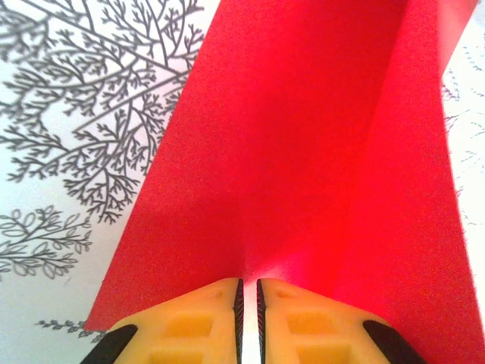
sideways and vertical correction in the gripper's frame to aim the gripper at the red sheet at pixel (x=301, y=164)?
Right: 0.015 m; up: 0.038 m
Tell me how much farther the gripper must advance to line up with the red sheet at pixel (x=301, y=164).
0.014 m
